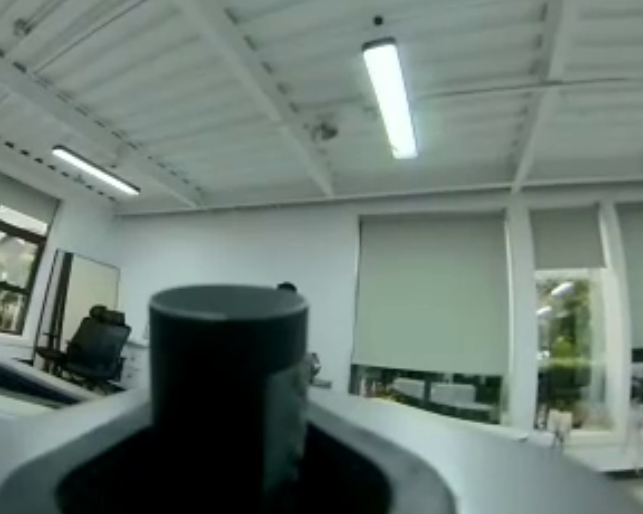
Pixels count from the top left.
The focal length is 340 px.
Operator: Find the real distance, not the image one, between the spot at (x=217, y=148) and the spot at (x=170, y=235). Roughly is fine.
Robot: ~1.9 m
Operator: If you measured from the camera, would the spot at (x=170, y=235) or the spot at (x=208, y=121) be closer?
Robot: the spot at (x=208, y=121)
Operator: If I'm looking through this camera, how far away is the spot at (x=367, y=347)? Roughly is fine.
Robot: ~3.5 m
